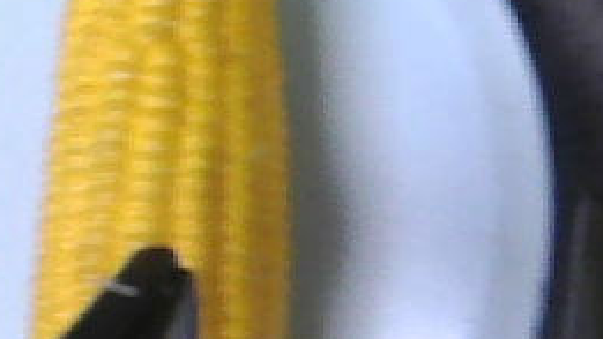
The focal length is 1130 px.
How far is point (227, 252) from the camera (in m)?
0.206
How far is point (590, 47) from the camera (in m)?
0.235
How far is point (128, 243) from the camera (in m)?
0.203
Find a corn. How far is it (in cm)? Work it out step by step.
Location: (172, 121)
Opposite edges: (50, 156), (284, 161)
Size in the image = √((284 − 50)² + (161 − 156)²) = 234 px
Actual size ≈ 4.3 cm
Depth = focal length × actual size / size in the image = 1130 × 4.3 / 234 = 20.8 cm
